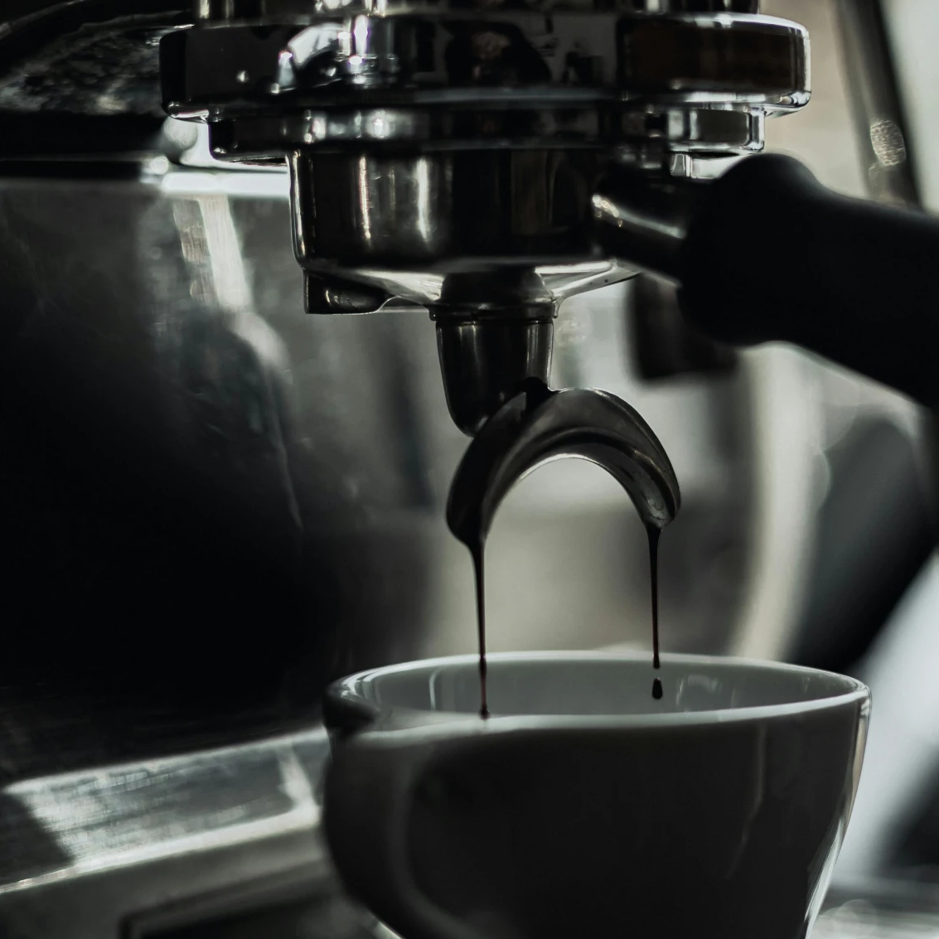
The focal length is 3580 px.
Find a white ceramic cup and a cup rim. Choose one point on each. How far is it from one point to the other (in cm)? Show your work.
White ceramic cup: pixel (595, 844), depth ≈ 53.5 cm
Cup rim: pixel (367, 713), depth ≈ 54.3 cm
Offset in the image plane ≈ 4.0 cm
Depth offset = 54.3 − 53.5 = 0.8 cm
Distance = √(offset in the image plane² + depth offset²) = √(4.0² + 0.8²) = 4.1 cm
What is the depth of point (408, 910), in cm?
54.0
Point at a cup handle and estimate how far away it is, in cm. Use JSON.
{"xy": [389, 865], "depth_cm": 53.7}
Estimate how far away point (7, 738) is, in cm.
64.7
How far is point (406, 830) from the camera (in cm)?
53.3
